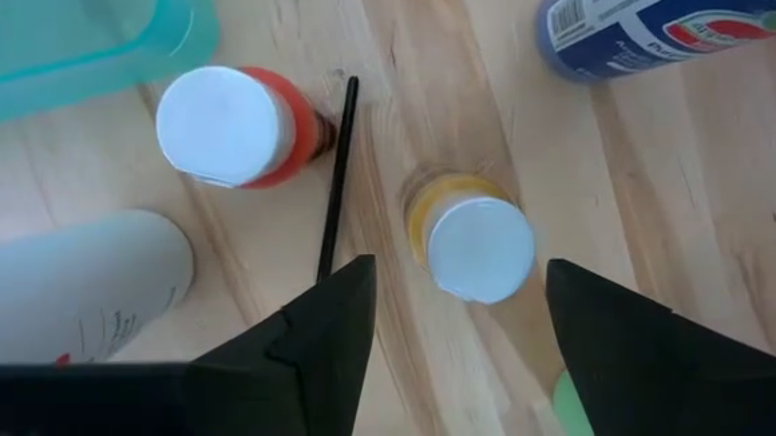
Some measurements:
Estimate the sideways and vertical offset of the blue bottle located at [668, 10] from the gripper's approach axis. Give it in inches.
2.2 in to the right; 2.5 in up
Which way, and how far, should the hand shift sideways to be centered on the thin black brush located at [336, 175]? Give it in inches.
2.0 in to the left
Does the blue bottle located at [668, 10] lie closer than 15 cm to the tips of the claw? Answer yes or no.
yes
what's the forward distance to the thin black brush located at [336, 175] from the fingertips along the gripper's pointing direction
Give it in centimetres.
9.1 cm
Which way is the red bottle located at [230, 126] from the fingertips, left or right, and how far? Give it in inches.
2.1 in to the left
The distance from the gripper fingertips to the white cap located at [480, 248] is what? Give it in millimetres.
8 mm
